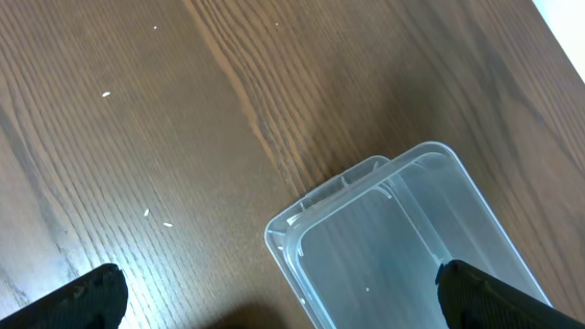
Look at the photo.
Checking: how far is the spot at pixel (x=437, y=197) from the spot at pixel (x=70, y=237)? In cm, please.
33.1 centimeters
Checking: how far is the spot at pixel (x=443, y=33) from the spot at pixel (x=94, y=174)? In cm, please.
37.9 centimeters
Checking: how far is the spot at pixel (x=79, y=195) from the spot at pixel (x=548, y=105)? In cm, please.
48.5 centimeters
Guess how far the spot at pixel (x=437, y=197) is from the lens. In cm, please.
32.7 centimeters
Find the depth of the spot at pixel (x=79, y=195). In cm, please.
28.2 centimeters
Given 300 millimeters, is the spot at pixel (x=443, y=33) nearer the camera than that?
no
